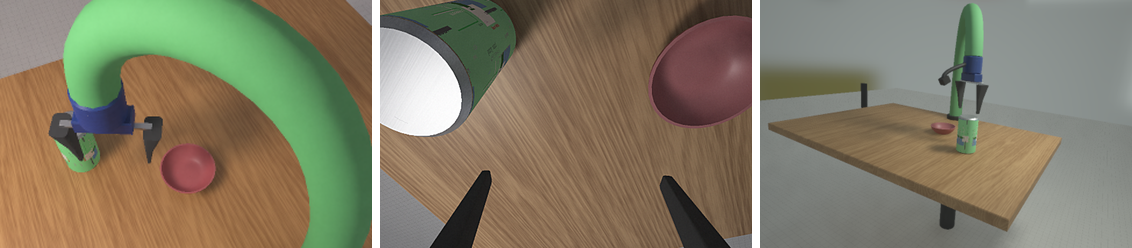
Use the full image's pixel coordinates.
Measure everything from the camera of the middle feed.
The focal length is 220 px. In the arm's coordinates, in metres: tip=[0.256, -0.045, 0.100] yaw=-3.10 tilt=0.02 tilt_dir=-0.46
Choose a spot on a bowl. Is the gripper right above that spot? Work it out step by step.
Bowl: at (706, 73)
Where the gripper would land: (571, 94)
Offset right in the image ≈ 0.131 m
Offset up in the image ≈ 0.028 m
Image right, in the arm's axes = (cos(yaw), sin(yaw)) = (cos(-3.10), sin(-3.10)) = (-0.999, -0.042)
Image up, in the arm's axes = (-sin(yaw), cos(yaw)) = (0.042, -0.999)
Move = offset right · image right + offset up · image up = 0.131 · (-0.999, -0.042) + 0.028 · (0.042, -0.999) = (-0.130, -0.033) m
Target = tip + move = (0.256, -0.045) + (-0.130, -0.033) = (0.126, -0.078) m
Distance to move = √((-0.130)² + (-0.033)²) = 0.134 m
Lined up (within 0.02 m)? 0.134 ≥ 0.02, so no
